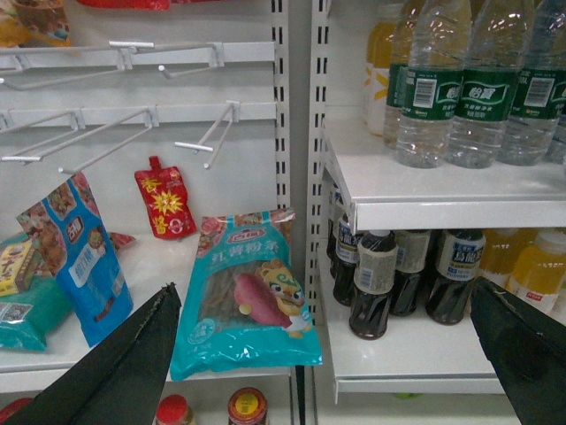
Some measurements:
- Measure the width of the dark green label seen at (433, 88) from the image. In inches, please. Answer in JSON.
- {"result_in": 2.4}
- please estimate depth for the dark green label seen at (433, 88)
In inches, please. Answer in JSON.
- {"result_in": 15.8}
